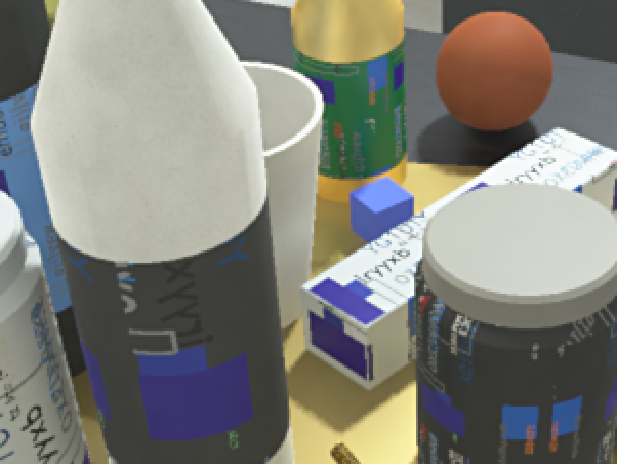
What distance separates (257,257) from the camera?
44.0 cm

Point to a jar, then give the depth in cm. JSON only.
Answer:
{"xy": [519, 352], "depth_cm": 44.7}

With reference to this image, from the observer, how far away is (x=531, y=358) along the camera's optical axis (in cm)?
44.8

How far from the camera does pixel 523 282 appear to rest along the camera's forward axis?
444mm

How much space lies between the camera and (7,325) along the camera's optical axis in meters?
0.43

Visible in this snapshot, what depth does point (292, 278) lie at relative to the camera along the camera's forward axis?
601mm

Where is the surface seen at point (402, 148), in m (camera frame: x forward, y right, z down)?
(0.701, 0.051, -0.045)

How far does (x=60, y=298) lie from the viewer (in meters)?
0.57

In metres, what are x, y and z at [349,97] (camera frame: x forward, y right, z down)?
(0.663, 0.021, -0.069)

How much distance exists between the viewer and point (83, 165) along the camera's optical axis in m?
0.40

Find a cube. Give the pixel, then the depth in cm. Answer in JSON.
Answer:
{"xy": [380, 208], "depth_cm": 65.3}

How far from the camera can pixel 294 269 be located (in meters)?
0.60
